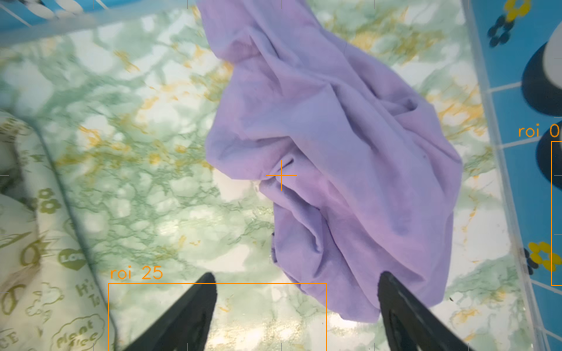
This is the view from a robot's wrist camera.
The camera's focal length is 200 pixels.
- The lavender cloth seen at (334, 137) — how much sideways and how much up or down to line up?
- 33mm to the right, then 38mm up
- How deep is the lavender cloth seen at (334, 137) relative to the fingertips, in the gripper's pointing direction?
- 91mm
